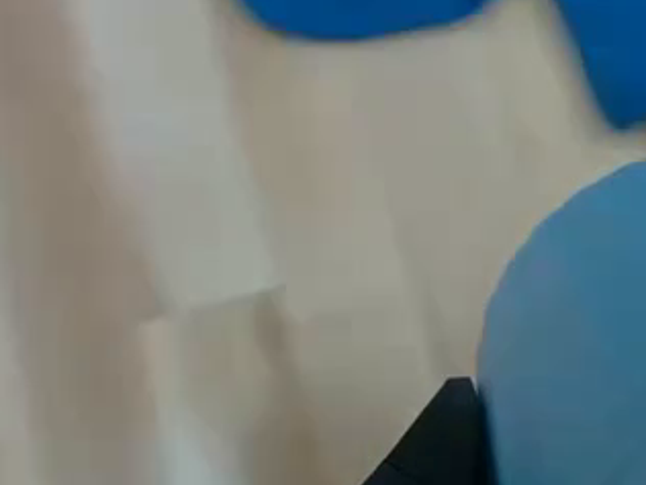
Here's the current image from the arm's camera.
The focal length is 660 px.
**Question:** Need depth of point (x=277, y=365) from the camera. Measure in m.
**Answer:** Point (x=277, y=365) sits about 0.205 m away.

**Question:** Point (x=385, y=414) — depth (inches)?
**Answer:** I'd estimate 7.9 in.

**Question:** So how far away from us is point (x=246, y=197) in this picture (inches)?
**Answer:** Depth: 8.5 in.

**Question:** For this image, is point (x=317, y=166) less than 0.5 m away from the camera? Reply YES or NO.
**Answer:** YES

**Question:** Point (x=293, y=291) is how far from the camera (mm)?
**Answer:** About 210 mm from the camera.

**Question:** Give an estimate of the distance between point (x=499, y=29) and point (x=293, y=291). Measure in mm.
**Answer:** 111 mm

